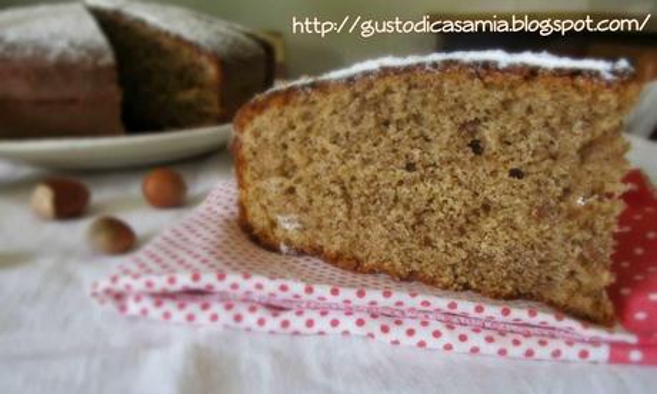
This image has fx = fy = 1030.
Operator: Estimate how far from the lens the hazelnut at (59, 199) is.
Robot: 368 mm
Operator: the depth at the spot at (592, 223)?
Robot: 283 mm
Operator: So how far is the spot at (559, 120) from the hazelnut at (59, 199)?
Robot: 183 mm
